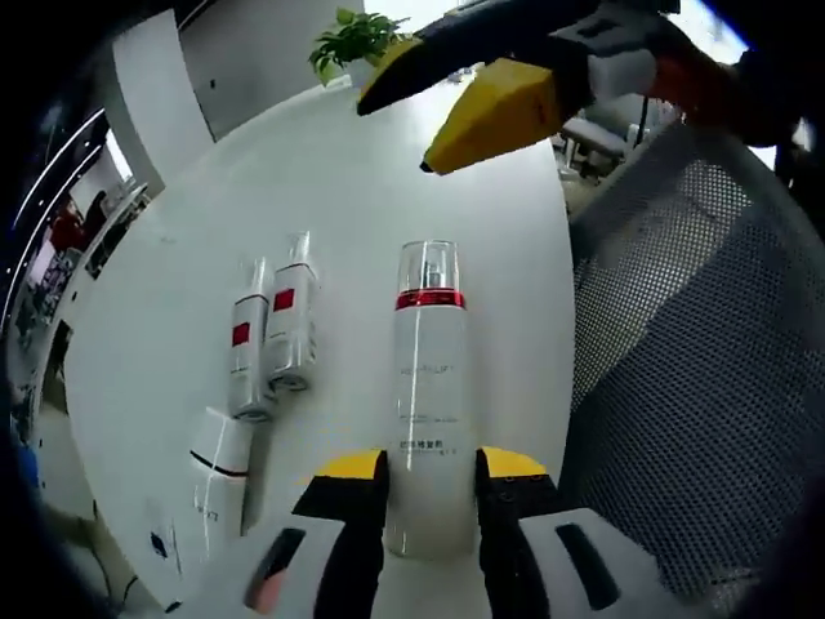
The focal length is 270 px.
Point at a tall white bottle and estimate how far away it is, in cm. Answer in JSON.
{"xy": [431, 510], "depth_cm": 8.8}
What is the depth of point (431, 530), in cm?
8.3
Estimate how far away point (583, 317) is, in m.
0.173
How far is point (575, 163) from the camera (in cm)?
136.9
